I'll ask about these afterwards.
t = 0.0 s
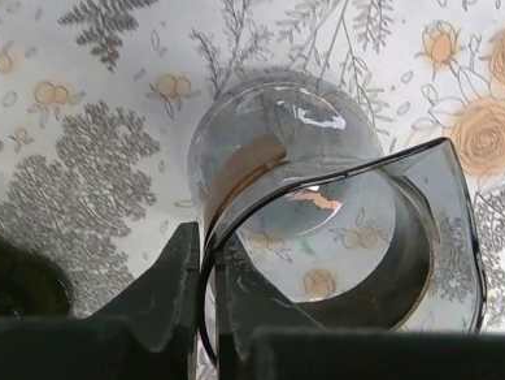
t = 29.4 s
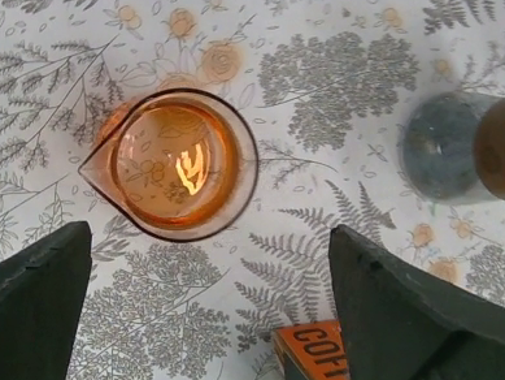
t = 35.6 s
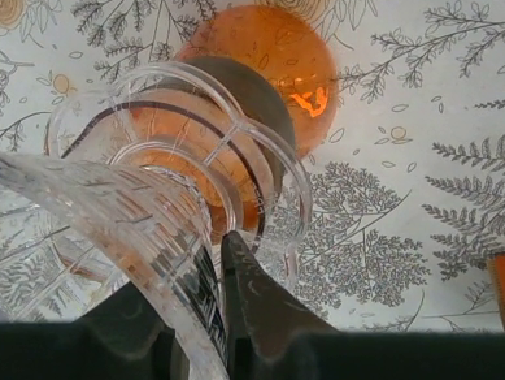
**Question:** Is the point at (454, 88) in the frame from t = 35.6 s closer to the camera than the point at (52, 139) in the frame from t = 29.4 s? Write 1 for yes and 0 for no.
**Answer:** 1

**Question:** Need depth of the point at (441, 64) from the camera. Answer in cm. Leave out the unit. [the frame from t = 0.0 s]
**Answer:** 25.3

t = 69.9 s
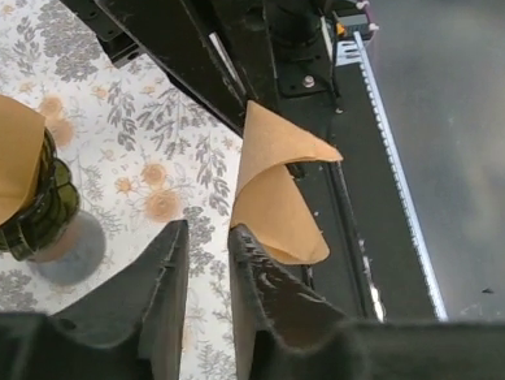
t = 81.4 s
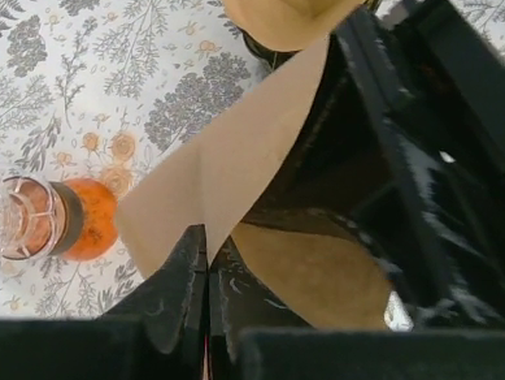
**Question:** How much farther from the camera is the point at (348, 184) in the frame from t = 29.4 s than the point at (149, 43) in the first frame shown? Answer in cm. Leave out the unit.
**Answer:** 16.2

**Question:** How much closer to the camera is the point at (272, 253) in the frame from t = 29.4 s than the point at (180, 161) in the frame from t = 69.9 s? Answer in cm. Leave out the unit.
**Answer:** 22.0

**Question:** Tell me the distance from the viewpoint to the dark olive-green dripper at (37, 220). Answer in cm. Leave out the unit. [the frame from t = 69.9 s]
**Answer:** 39.0

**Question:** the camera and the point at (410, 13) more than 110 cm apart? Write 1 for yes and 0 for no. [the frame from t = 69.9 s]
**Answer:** 0

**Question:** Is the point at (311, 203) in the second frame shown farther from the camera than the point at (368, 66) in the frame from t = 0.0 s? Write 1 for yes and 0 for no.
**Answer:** 1

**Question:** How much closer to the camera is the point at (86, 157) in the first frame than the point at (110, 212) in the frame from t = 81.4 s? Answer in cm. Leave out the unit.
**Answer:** 27.5

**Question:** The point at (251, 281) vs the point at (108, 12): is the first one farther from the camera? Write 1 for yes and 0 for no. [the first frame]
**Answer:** 0

